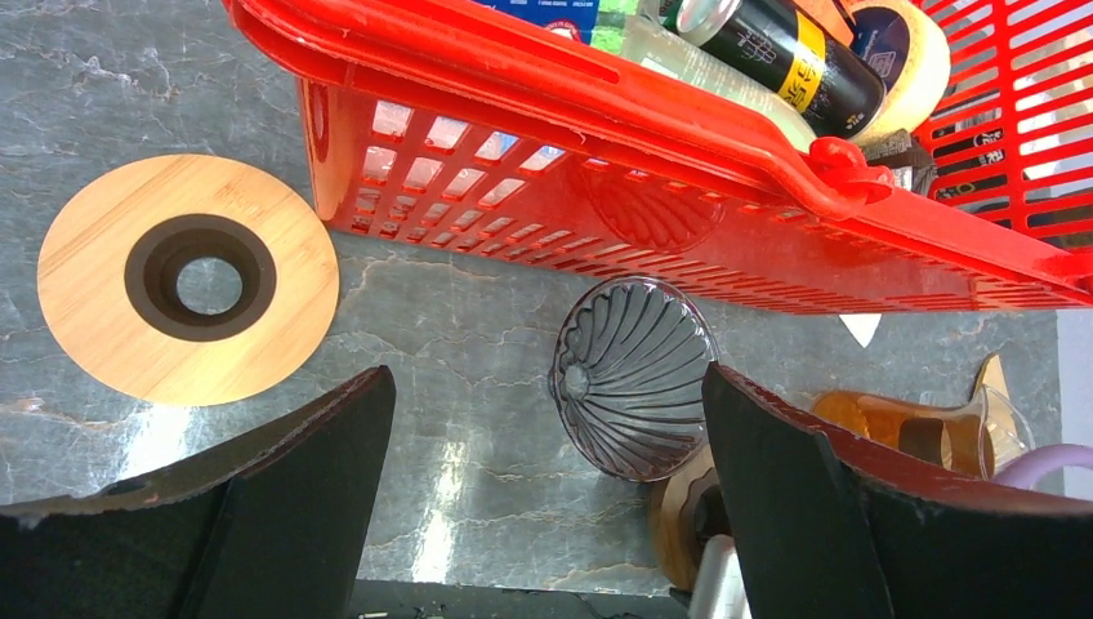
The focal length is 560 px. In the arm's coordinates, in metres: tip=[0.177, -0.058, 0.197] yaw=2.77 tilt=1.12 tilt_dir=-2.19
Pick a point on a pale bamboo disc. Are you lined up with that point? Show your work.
Pale bamboo disc: pixel (175, 209)
Spot straight below the gripper: (397, 397)
Error right in the picture ≈ -0.113 m
Error up in the picture ≈ 0.085 m
Picture right, in the arm's axes = (cos(yaw), sin(yaw)) = (cos(2.77), sin(2.77)) = (-0.932, 0.363)
Picture up, in the arm's axes = (-sin(yaw), cos(yaw)) = (-0.363, -0.932)
Move = error right × picture right + error up × picture up = -0.113 × (-0.932, 0.363) + 0.085 × (-0.363, -0.932) = (0.074, -0.120) m
Target = tip + move = (0.177, -0.058) + (0.074, -0.120) = (0.251, -0.178) m
Distance to move = √(0.074² + (-0.120)²) = 0.141 m
Lined up (within 0.02 m)? 0.141 ≥ 0.02, so no
